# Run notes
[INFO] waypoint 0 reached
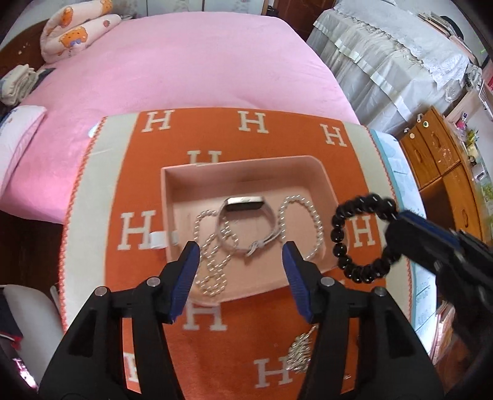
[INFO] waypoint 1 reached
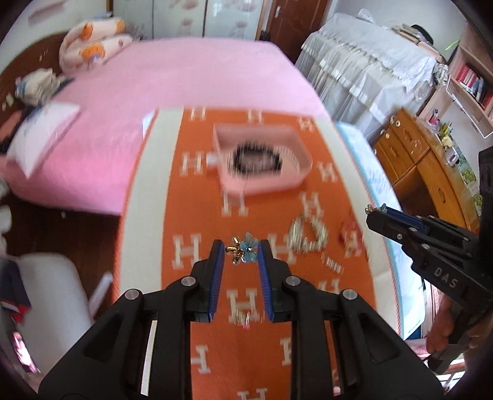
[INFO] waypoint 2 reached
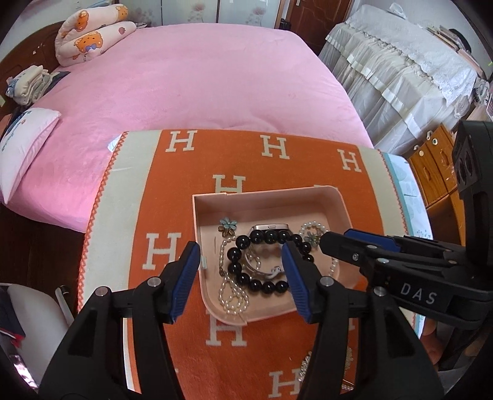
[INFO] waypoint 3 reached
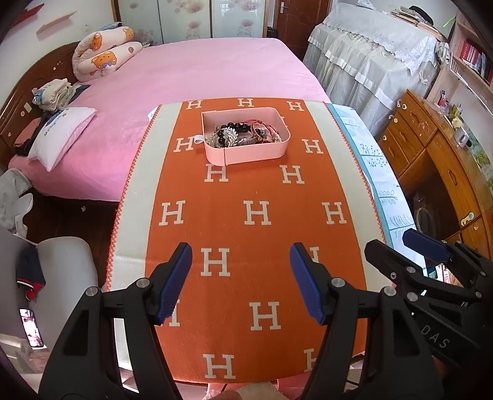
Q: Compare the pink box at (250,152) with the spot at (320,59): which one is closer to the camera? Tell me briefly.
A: The pink box at (250,152) sits closer.
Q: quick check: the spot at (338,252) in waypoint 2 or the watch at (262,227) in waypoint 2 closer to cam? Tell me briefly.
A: The spot at (338,252) in waypoint 2 sits closer.
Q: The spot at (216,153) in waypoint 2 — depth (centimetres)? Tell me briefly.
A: About 27.9 centimeters from the camera.
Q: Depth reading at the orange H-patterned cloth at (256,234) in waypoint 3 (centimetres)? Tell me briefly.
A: 30.4 centimeters, roughly.
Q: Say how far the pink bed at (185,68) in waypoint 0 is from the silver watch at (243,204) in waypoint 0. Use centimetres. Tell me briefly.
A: Around 61.0 centimeters.
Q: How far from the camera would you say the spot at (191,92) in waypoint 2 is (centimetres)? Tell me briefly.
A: Around 55.4 centimeters.
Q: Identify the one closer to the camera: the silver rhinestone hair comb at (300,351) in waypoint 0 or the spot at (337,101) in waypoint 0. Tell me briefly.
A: The silver rhinestone hair comb at (300,351) in waypoint 0 is closer.
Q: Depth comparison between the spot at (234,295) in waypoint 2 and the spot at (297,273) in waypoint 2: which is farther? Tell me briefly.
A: the spot at (234,295) in waypoint 2
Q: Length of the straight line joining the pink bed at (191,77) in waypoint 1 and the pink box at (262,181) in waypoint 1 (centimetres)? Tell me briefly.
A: 82.6 centimeters
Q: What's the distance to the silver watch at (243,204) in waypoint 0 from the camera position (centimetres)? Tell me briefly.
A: Roughly 20.3 centimeters.
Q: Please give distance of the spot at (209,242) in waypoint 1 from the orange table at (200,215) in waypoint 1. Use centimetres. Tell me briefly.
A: About 4.8 centimeters.
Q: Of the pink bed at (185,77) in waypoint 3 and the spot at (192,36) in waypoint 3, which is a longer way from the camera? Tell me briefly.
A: the spot at (192,36) in waypoint 3
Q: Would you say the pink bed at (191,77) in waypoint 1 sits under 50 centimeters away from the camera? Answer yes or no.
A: No
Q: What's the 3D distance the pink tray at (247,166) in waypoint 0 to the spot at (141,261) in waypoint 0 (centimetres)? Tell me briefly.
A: approx 15.5 centimeters
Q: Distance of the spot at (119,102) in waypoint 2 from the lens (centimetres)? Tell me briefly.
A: The depth is 50.8 centimeters.
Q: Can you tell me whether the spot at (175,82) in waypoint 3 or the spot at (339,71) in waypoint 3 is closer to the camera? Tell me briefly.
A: The nearer one is the spot at (175,82) in waypoint 3.
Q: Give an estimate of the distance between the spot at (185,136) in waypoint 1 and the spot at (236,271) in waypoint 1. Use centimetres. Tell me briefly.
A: approx 30.3 centimeters
